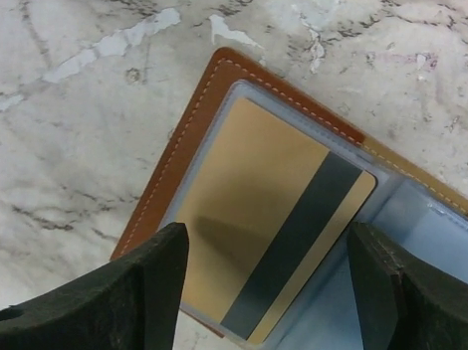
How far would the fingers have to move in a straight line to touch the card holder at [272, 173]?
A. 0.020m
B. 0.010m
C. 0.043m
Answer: A.
